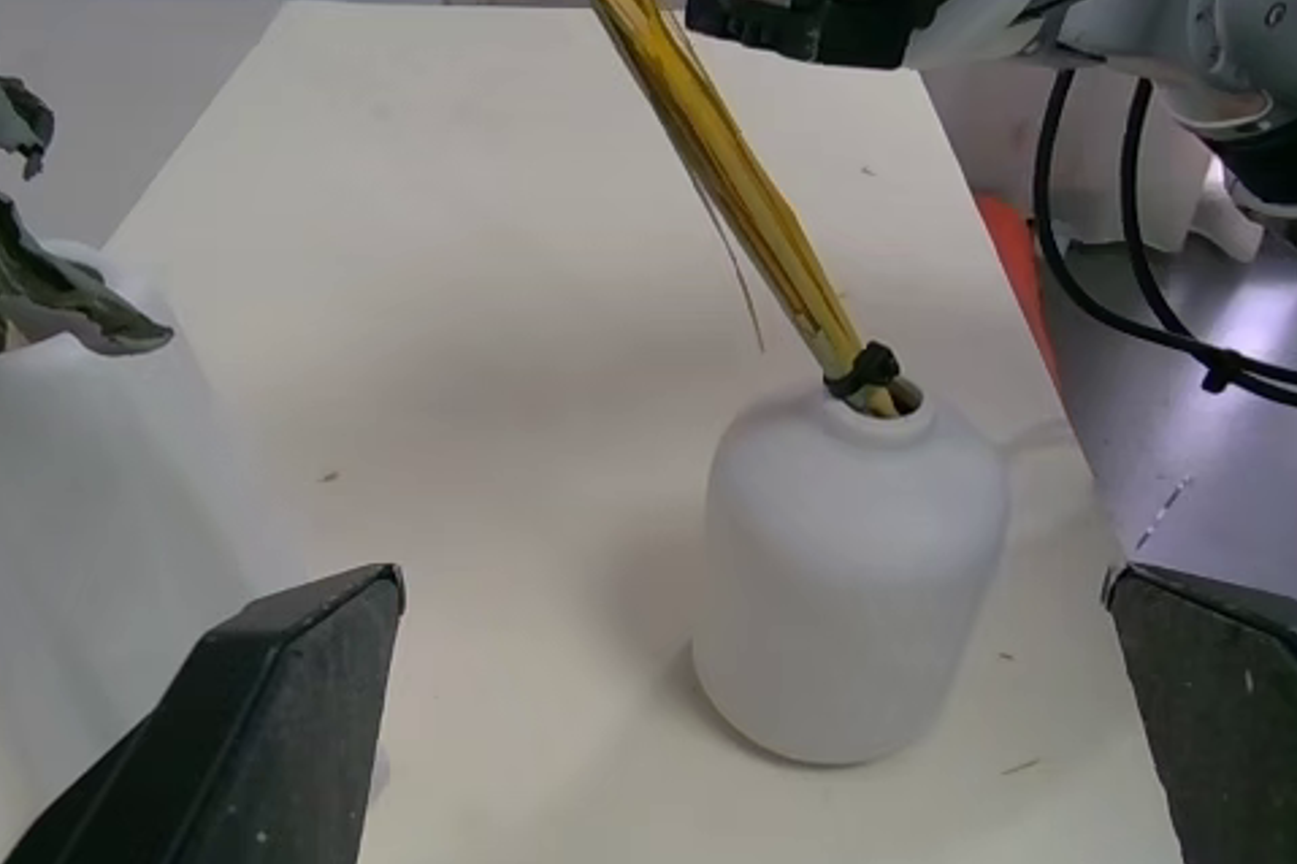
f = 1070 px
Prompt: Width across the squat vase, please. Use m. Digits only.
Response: 0.064

